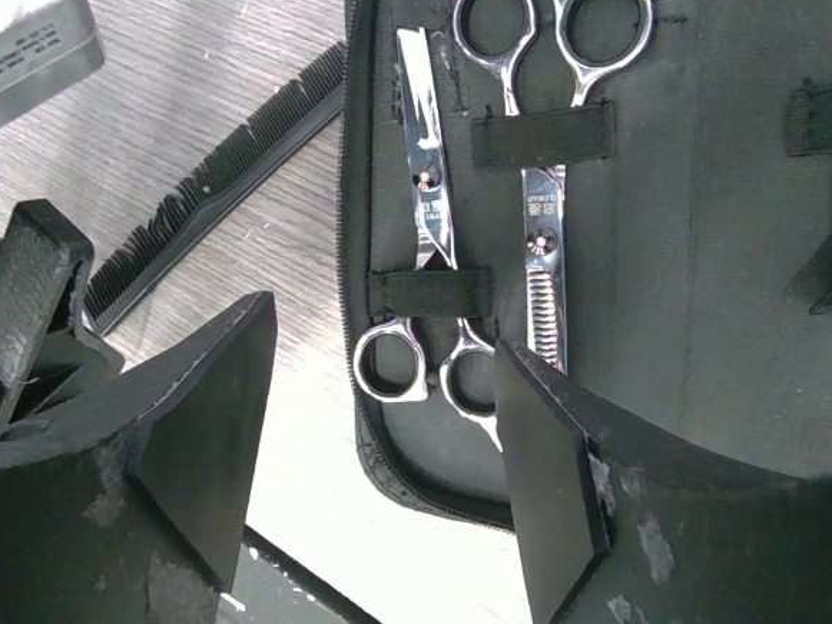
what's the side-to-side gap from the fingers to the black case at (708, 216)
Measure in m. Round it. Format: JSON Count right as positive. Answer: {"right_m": 0.09}
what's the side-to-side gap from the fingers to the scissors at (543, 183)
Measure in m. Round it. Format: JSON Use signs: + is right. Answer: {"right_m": 0.05}
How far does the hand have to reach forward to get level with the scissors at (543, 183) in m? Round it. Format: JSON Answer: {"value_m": 0.06}
